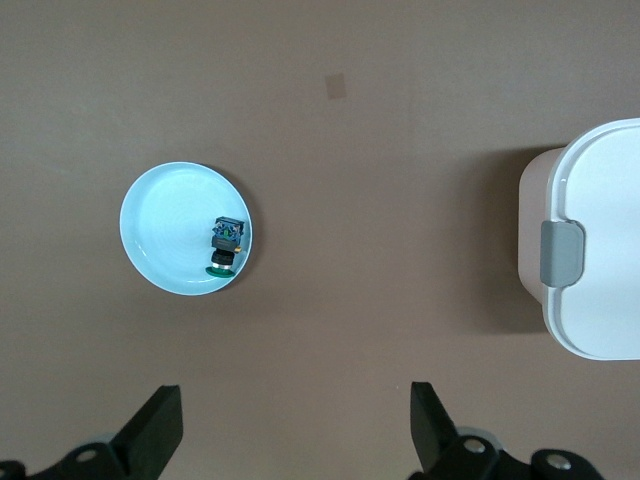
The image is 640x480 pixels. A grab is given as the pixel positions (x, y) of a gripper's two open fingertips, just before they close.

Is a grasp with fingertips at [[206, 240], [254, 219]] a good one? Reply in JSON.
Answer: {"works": true}

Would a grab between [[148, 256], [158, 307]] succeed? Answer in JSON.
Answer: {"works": false, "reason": "off_balance"}

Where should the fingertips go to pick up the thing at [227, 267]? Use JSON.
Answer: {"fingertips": [[201, 260], [218, 295]]}

